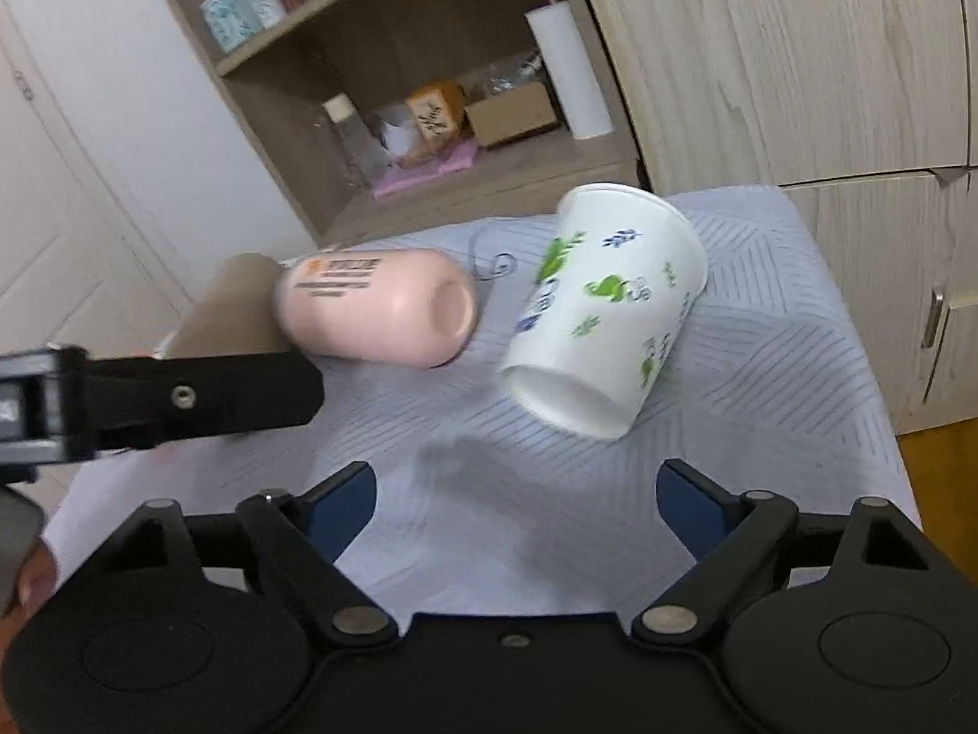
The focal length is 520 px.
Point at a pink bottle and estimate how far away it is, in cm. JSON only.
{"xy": [387, 307], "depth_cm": 24.5}
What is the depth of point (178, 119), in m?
1.02
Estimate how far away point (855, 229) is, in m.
0.50
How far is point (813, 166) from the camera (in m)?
0.47
